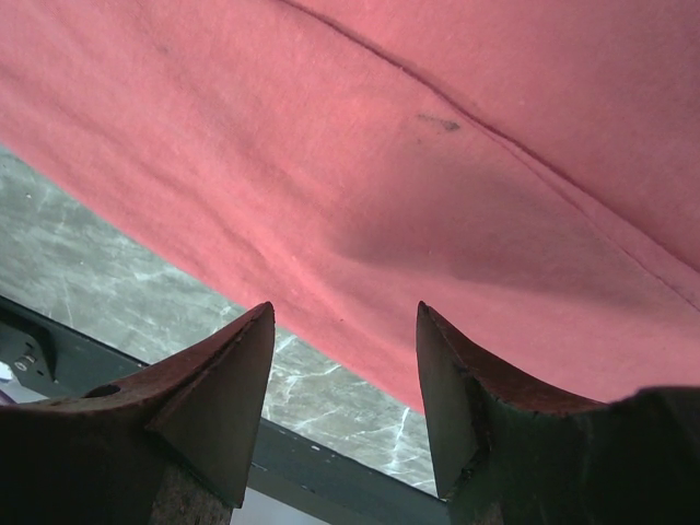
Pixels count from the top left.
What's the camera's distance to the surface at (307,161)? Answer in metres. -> About 0.159 m.
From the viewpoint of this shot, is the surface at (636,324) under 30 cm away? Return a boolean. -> True
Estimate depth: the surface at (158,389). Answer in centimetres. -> About 7.5 cm.
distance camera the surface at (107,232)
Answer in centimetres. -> About 22.3 cm.
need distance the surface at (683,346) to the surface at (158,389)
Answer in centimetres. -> About 18.1 cm.
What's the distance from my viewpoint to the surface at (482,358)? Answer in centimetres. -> About 9.5 cm.
